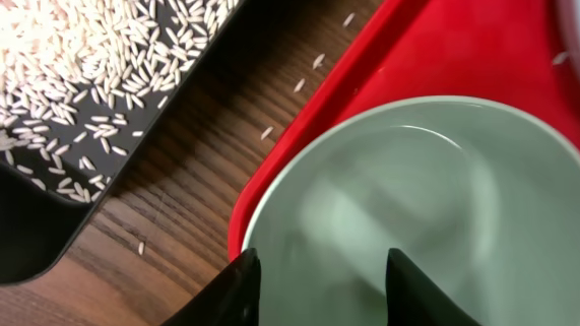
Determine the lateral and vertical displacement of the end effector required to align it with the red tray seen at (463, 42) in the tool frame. right by 57mm, up by 53mm
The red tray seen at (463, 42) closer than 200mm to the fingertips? yes
